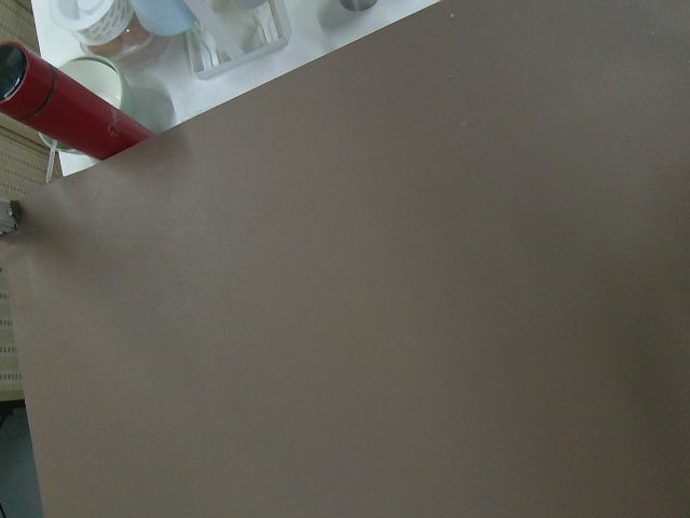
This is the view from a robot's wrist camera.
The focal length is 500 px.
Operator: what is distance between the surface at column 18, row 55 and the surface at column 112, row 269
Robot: Looks like 8.4 in.
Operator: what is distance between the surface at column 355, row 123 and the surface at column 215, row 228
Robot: Looks like 6.8 in.
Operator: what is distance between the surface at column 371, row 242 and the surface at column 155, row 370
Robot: Looks like 9.6 in.
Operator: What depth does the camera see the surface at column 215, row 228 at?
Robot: About 19.7 in.
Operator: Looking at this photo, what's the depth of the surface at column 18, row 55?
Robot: Looks like 17.6 in.
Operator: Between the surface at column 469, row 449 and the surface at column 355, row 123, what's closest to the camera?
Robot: The closer one is the surface at column 469, row 449.
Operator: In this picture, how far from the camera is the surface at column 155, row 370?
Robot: It's 19.2 in away.
